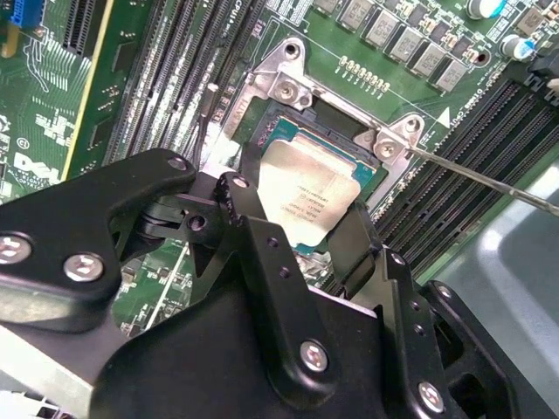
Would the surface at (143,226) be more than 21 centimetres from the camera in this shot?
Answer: No
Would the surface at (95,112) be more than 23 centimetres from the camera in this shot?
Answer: No
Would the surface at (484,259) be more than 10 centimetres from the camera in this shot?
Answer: Yes
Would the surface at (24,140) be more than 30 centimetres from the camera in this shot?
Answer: No
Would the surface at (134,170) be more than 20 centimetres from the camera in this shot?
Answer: No
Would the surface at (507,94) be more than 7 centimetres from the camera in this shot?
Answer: Yes
